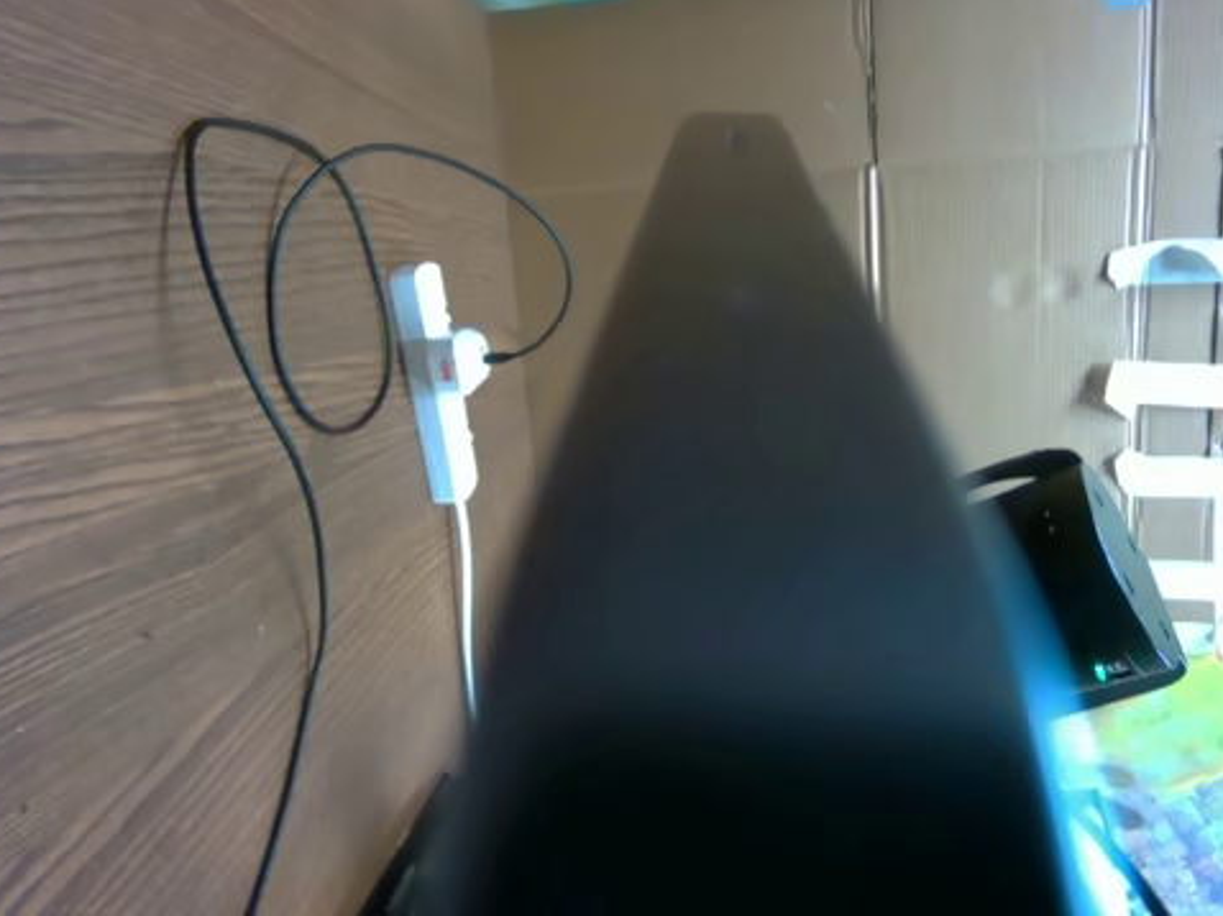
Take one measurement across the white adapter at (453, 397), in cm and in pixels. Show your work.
True span ≈ 20.5 cm
Edges: (428, 264), (472, 493)
Span in pixels = √((472 − 428)² + (493 − 264)²) = 233 px
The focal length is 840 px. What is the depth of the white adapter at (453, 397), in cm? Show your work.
Depth = focal length × true span ÷ span in pixels = 840 × 20.5 ÷ 233 = 73.9 cm
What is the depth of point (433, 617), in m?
0.72
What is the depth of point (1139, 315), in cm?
97.3
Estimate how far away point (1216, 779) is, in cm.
109.9
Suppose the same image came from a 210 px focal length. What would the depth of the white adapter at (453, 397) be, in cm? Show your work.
Depth = focal length × true span ÷ span in pixels = 210 × 20.5 ÷ 233 = 18.5 cm
